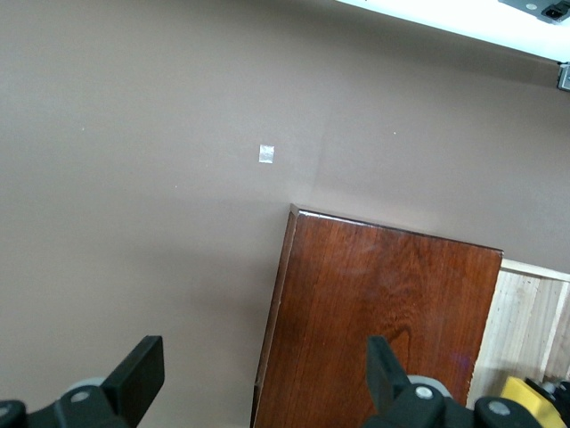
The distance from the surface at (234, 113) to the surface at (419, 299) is 0.415 m.
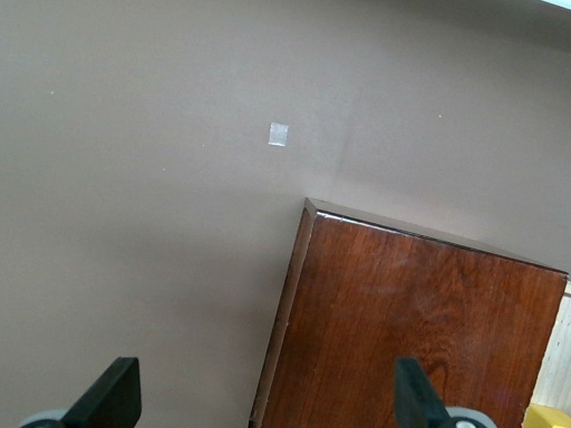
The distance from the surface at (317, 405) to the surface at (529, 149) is 0.467 m.
